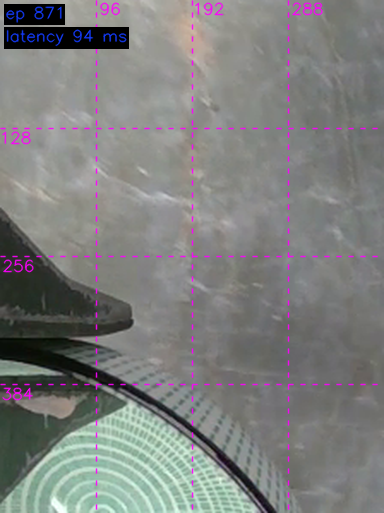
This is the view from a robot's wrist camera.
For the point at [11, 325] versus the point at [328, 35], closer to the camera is the point at [11, 325].
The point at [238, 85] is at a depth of thirty centimetres.
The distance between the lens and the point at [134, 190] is thirty-one centimetres.
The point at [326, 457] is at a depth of thirty-one centimetres.
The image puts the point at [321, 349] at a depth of thirty-one centimetres.
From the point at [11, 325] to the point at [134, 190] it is twenty-two centimetres.
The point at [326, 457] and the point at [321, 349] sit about five centimetres from each other.
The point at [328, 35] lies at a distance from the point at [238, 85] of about four centimetres.
